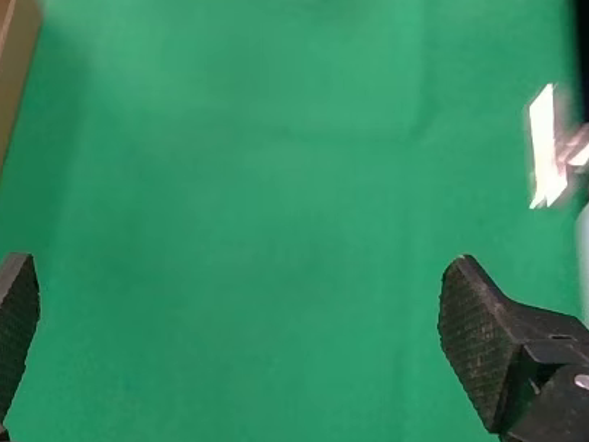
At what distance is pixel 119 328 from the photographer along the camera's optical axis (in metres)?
0.358

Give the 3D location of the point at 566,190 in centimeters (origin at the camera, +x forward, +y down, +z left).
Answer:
(42.2, -1.9, -16.8)

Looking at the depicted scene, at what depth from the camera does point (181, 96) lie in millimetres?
426

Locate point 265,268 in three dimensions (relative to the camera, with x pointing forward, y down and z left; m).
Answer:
(0.383, 0.029, 0.018)

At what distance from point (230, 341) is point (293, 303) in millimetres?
43

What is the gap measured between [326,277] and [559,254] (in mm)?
142

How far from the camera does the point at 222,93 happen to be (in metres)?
0.430

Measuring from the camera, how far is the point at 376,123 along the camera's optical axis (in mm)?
432

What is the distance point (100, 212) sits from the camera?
0.386m

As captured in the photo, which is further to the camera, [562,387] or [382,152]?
[382,152]

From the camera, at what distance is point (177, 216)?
39.0 cm

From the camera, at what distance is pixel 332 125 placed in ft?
1.403

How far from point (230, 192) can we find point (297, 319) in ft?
0.300

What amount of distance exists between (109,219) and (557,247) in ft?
0.905

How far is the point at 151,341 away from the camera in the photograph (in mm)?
358

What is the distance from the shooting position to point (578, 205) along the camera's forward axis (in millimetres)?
420

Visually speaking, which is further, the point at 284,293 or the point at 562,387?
the point at 284,293

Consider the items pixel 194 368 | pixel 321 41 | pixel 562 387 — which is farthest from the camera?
pixel 321 41

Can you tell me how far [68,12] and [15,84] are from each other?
0.081 meters

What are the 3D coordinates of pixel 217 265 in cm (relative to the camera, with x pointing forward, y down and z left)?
(38.0, 2.7, 4.7)

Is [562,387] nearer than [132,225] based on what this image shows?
Yes

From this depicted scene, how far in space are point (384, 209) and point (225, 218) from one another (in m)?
0.100

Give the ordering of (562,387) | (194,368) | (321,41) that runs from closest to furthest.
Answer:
(562,387)
(194,368)
(321,41)
